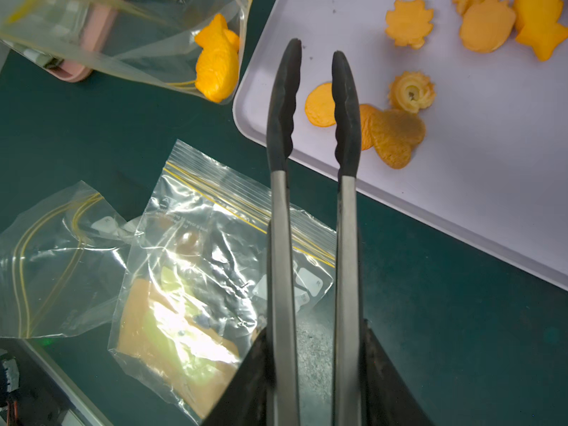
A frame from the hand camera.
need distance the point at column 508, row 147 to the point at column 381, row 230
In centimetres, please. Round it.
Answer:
I'd say 13 cm.
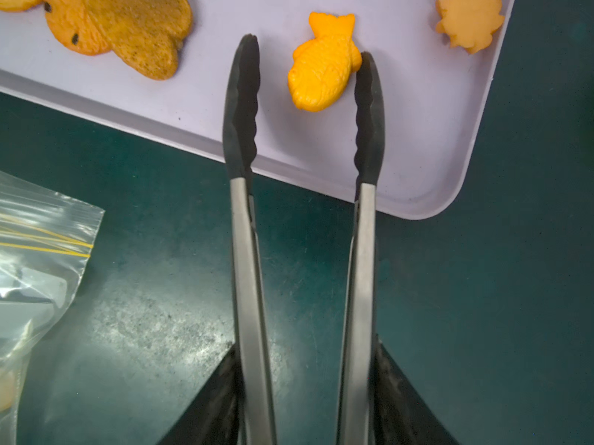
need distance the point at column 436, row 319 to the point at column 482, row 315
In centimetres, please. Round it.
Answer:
I'd say 4 cm.
